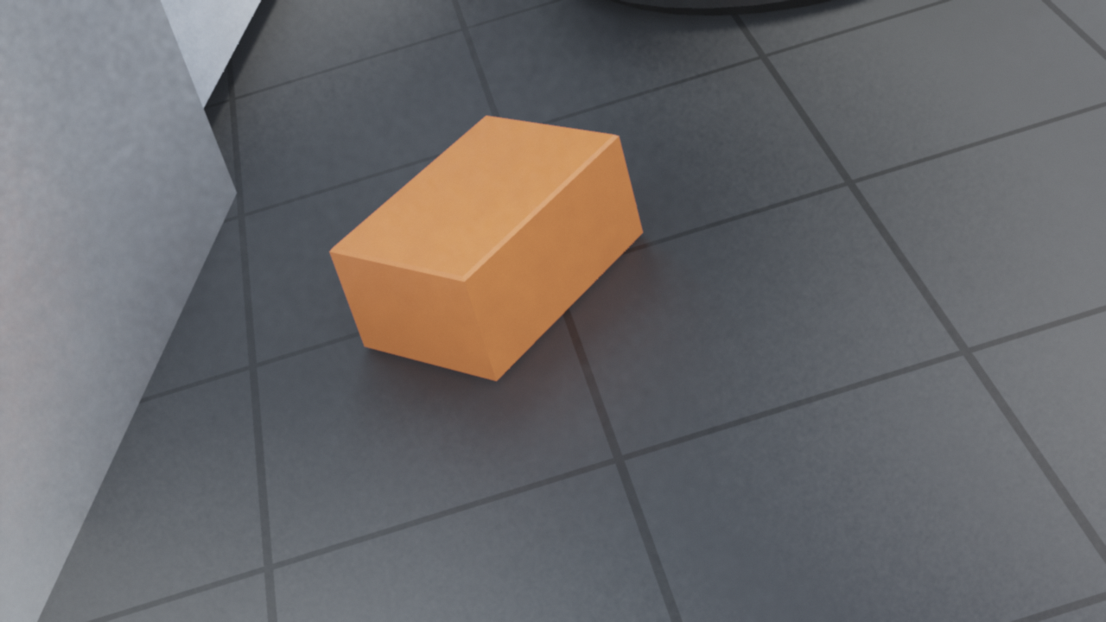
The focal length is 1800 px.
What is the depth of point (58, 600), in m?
0.29
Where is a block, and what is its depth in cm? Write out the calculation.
Location: (489, 244)
Edges: (374, 348), (619, 137)
Span in pixels = √((619 - 374)² + (348 - 137)²) = 323 px
Real span ≈ 5.8 cm
Distance = focal length × real span / span in pixels = 1800 × 5.8 / 323 = 32.3 cm
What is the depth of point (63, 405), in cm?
30.3
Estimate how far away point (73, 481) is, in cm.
30.3
